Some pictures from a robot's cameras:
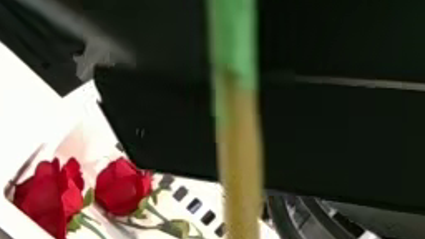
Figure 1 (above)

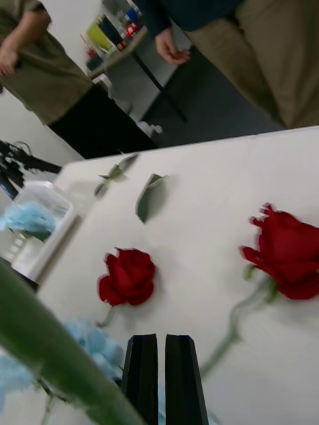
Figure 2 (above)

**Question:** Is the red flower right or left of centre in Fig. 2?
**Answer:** right

